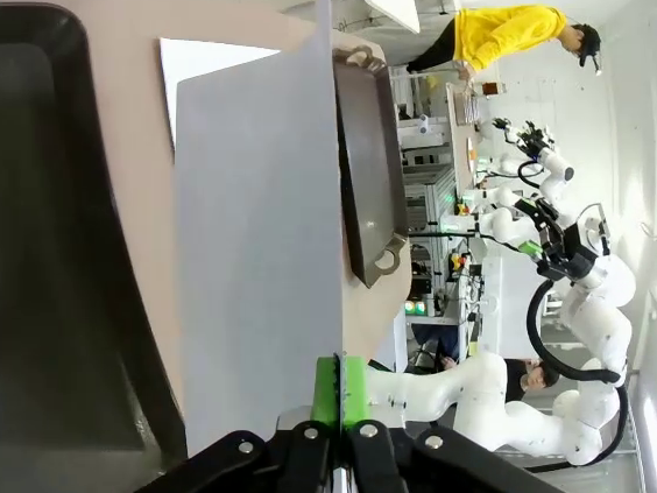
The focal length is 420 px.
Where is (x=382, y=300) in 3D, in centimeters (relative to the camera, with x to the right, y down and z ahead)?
(11.0, 10.8, 84.0)

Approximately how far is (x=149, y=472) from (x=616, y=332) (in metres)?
0.751

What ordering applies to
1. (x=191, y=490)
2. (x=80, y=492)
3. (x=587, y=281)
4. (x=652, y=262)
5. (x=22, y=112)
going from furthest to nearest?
1. (x=652, y=262)
2. (x=587, y=281)
3. (x=80, y=492)
4. (x=22, y=112)
5. (x=191, y=490)

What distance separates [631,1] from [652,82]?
2.832ft

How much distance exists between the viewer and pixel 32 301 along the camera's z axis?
0.219m

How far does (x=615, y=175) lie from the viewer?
14.475ft

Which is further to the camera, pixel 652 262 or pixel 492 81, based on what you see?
pixel 492 81

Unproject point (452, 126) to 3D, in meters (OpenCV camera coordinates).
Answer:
(0.632, -0.616, 2.026)

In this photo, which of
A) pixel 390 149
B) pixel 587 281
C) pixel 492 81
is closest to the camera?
pixel 587 281

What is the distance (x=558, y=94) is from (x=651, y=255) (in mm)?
2415

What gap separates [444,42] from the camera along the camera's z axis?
216.7 cm

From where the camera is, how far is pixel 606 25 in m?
3.629

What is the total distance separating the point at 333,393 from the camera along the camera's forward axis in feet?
0.395

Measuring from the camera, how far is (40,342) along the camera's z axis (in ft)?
0.731

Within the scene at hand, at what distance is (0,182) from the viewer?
199 mm

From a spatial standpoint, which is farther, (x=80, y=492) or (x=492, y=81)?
(x=492, y=81)

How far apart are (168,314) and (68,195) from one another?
5.26 inches

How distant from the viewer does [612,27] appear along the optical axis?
3.585 m

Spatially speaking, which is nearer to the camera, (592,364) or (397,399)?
(592,364)

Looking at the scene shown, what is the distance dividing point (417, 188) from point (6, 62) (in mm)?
2316

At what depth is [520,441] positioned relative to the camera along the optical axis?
883 mm

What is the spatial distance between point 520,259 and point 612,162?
3.441 metres

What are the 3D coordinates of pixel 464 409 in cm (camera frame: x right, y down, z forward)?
(30.8, 36.7, 86.7)
